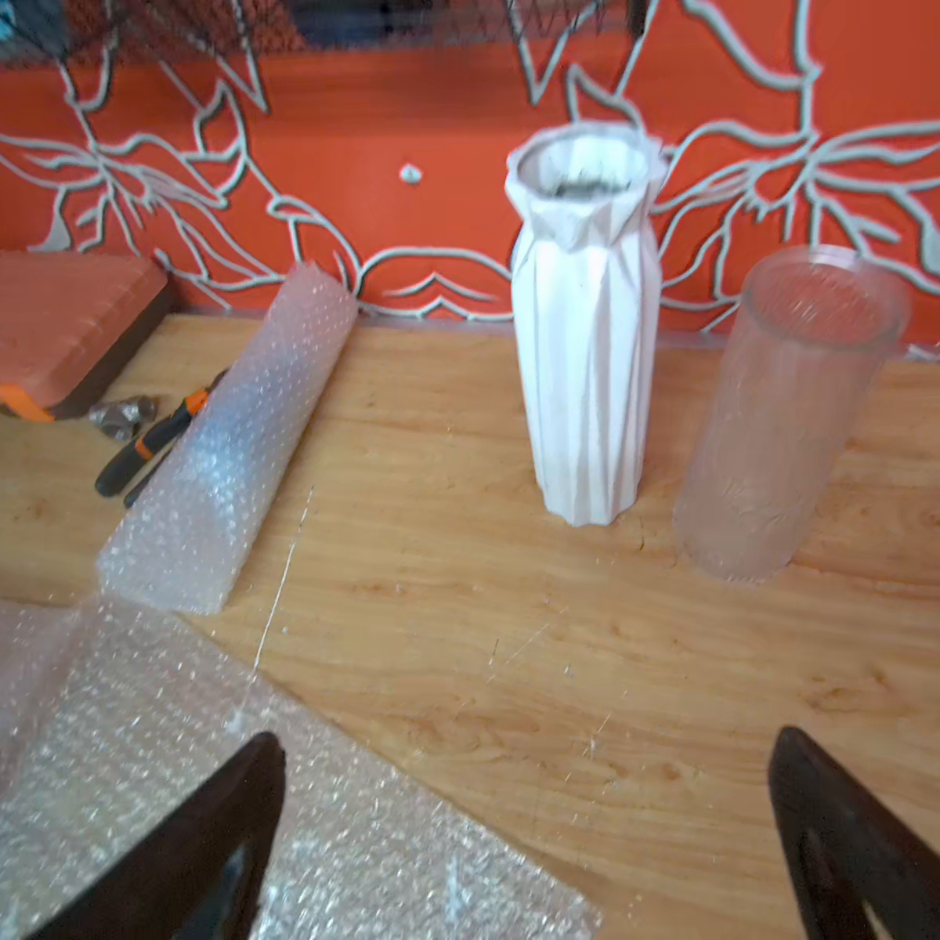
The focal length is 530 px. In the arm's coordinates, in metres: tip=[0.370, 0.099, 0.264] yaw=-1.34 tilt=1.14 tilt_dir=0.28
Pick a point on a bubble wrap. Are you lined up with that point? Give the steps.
Bubble wrap: pixel (171, 559)
Going straight down, the gripper lands at: (574, 858)
Error right in the picture ≈ -0.268 m
Error up in the picture ≈ 0.151 m
Picture right, in the arm's axes = (cos(yaw), sin(yaw)) = (cos(-1.34), sin(-1.34)) = (0.229, -0.973)
Picture up, in the arm's axes = (-sin(yaw), cos(yaw)) = (0.973, 0.229)
Move = error right × picture right + error up × picture up = -0.268 × (0.229, -0.973) + 0.151 × (0.973, 0.229) = (0.086, 0.295) m
Goal = tip + move = (0.370, 0.099) + (0.086, 0.295) = (0.456, 0.394) m
Length of the move = √(0.086² + 0.295²) = 0.307 m
Lined up (within 0.02 m)? 0.307 ≥ 0.02, so no
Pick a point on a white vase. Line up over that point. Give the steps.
White vase: pixel (583, 181)
Going straight down, the gripper lands at: (574, 858)
Error right in the picture ≈ 0.021 m
Error up in the picture ≈ 0.248 m
Picture right, in the arm's axes = (cos(yaw), sin(yaw)) = (cos(-1.34), sin(-1.34)) = (0.229, -0.973)
Picture up, in the arm's axes = (-sin(yaw), cos(yaw)) = (0.973, 0.229)
Move = error right × picture right + error up × picture up = 0.021 × (0.229, -0.973) + 0.248 × (0.973, 0.229) = (0.246, 0.036) m
Goal = tip + move = (0.370, 0.099) + (0.246, 0.036) = (0.616, 0.135) m
Length of the move = √(0.246² + 0.036²) = 0.249 m
Lined up to begin with (within 0.02 m)? 0.249 ≥ 0.02, so no
